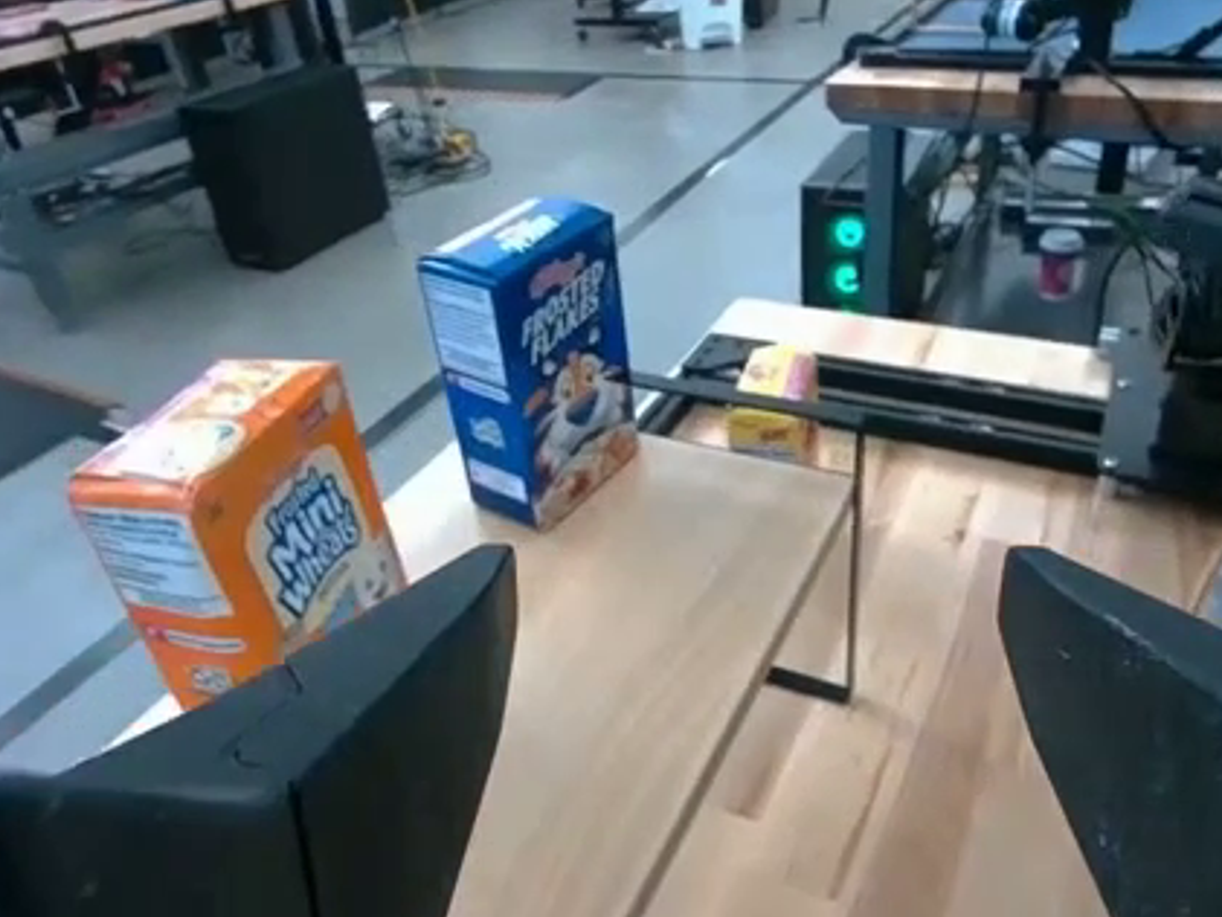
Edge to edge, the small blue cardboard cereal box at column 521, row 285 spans 80 millimetres.
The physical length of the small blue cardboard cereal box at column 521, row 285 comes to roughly 131 millimetres.
